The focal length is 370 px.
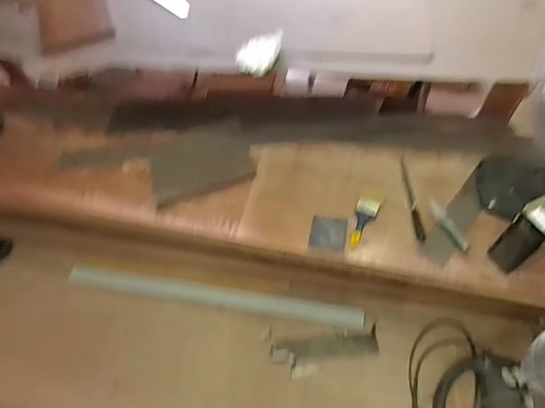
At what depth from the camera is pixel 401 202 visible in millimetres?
1174

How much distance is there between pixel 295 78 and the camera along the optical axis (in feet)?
5.726

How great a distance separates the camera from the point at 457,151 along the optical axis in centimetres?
125.6

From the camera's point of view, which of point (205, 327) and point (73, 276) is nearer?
point (205, 327)

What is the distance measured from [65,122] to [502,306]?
181.8cm

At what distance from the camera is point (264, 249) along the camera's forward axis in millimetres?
1192

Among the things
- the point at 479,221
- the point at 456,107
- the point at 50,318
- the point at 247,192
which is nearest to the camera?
the point at 479,221

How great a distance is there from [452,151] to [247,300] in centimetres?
88.9

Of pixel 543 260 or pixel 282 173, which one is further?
pixel 282 173

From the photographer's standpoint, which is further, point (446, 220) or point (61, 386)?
point (61, 386)

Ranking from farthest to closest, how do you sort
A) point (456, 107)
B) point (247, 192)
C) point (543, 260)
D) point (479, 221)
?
point (456, 107), point (247, 192), point (479, 221), point (543, 260)

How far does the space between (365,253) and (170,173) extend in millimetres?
743

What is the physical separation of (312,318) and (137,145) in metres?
0.952

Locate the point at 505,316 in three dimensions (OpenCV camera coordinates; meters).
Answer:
(0.724, 0.352, 1.162)

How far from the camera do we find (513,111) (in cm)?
137.5

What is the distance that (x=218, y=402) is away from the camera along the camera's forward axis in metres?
1.238

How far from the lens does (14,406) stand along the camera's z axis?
4.516 ft

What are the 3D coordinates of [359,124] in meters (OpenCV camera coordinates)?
(0.327, -0.298, 1.406)

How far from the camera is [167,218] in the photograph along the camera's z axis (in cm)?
125.4

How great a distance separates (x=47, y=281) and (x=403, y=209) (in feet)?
4.936

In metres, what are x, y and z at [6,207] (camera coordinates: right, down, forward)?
(-1.083, 0.015, 1.520)

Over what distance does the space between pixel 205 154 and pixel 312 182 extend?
1.400 feet

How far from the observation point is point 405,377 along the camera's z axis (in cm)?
120.3
